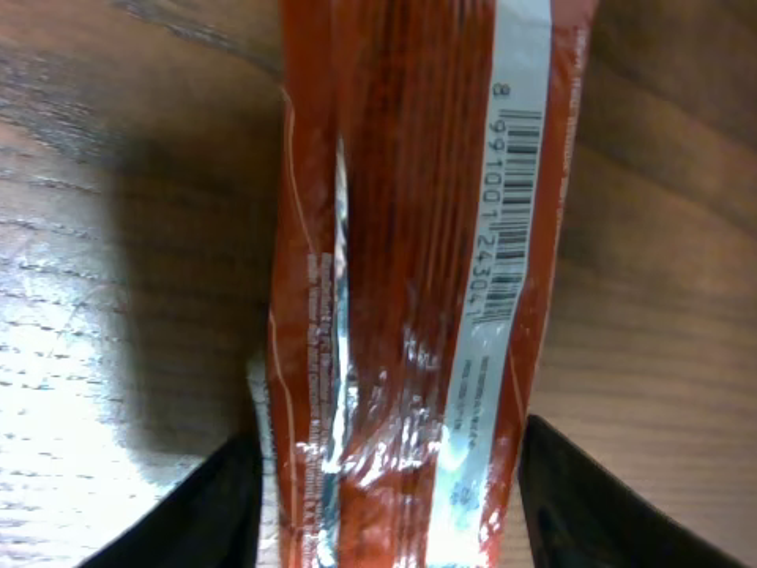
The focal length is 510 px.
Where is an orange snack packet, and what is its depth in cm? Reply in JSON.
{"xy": [432, 84], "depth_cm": 6.9}
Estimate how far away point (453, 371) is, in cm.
8.2
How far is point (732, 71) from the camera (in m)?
0.099
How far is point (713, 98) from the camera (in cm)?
10.0
